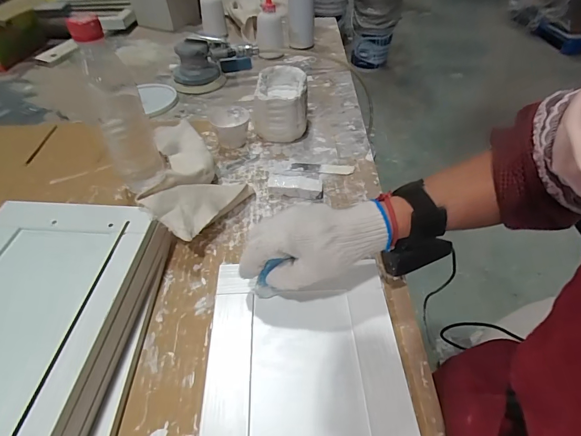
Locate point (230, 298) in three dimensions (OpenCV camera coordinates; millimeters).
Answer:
(-63, 84, 370)

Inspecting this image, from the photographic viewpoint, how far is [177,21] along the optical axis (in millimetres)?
1009

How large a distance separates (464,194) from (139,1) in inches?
43.19

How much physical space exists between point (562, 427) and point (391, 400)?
161 mm

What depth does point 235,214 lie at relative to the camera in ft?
1.561

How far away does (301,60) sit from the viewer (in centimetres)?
82.0

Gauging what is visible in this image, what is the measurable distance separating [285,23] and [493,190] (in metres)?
0.947

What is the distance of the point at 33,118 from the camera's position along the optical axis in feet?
2.247

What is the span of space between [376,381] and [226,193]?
0.896 ft

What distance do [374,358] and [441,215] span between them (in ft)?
0.483

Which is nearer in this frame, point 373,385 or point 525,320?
point 373,385

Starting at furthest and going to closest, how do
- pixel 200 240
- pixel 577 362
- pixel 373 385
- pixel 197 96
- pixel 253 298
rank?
1. pixel 197 96
2. pixel 200 240
3. pixel 253 298
4. pixel 373 385
5. pixel 577 362

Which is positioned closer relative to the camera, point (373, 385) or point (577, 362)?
point (577, 362)

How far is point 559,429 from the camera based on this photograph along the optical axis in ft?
0.527

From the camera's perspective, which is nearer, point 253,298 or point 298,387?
point 298,387

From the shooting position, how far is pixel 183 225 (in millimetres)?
400

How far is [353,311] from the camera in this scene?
36.2 cm

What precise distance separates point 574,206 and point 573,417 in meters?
0.198

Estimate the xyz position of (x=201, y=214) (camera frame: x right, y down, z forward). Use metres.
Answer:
(-0.106, -0.004, 0.420)

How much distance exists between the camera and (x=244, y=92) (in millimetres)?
739

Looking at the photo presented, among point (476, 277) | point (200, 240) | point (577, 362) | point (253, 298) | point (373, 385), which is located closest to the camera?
point (577, 362)

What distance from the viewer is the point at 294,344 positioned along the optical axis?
34.1cm

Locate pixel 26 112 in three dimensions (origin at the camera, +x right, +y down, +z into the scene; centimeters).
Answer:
(-52.7, -21.1, 69.9)
